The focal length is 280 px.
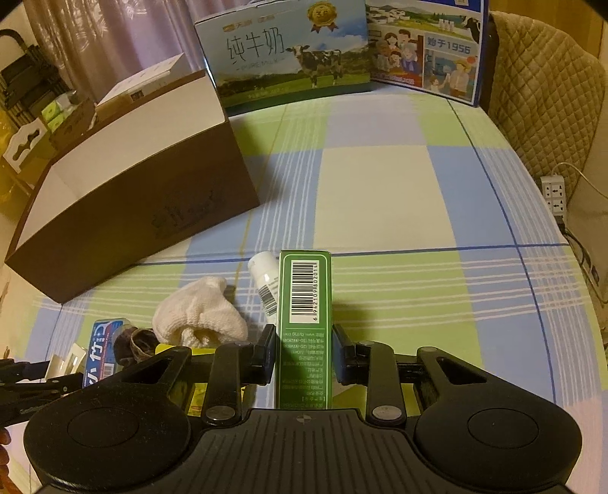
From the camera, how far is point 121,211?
0.25m

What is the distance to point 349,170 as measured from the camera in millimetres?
337

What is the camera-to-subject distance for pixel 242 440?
49mm

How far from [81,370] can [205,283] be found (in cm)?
17.9

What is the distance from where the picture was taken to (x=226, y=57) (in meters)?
0.37

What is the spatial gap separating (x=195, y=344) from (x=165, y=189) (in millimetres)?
159

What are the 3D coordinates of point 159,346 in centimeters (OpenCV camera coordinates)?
(-11.8, 6.8, 20.4)

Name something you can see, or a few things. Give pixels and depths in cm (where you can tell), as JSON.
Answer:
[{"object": "white tube", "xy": [264, 277], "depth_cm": 24.7}, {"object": "quilted chair", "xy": [543, 99]}, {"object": "green carton", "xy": [304, 315], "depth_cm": 13.6}]

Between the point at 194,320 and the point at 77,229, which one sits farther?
the point at 77,229

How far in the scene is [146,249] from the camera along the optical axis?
1.007ft

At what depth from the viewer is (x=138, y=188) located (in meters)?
0.24

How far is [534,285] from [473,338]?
0.317 ft

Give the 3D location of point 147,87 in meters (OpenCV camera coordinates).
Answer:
(-0.286, -0.319, 0.387)

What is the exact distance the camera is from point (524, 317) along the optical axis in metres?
0.20

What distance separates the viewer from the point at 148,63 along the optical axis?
1.09 m

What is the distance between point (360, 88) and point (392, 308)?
41.5 centimetres

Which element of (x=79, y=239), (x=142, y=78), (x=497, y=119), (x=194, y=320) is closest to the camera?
(x=194, y=320)

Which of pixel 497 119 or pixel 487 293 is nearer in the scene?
pixel 487 293
